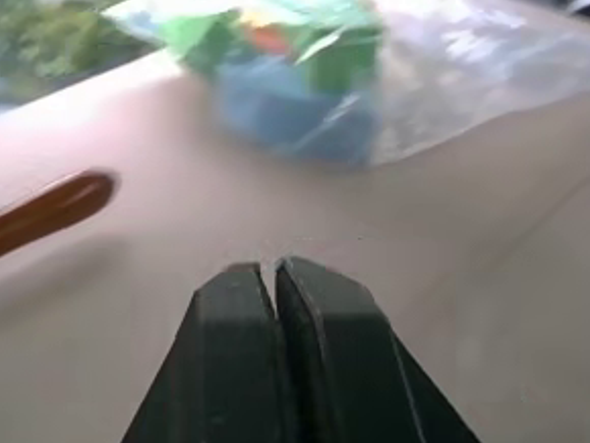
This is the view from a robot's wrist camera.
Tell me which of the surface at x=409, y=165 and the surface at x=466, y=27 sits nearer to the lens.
the surface at x=409, y=165
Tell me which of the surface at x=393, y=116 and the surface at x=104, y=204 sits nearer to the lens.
the surface at x=104, y=204
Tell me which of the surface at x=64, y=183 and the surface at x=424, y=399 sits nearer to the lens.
the surface at x=424, y=399
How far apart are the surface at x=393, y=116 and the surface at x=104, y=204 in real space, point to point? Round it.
about 9 inches
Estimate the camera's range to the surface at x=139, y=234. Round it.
about 19 inches
